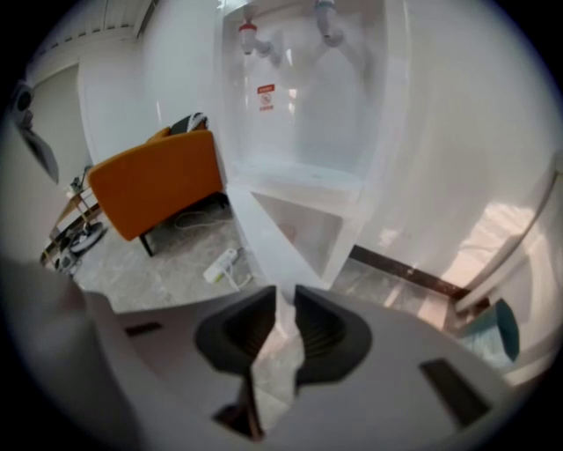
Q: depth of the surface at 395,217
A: 38.3 cm
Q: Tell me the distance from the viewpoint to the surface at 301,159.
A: 20.7 cm
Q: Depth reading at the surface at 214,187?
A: 80.9 cm
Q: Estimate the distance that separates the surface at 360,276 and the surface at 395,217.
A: 30.3 cm
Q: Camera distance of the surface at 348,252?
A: 28.5 cm
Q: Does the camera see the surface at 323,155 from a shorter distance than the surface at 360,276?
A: yep
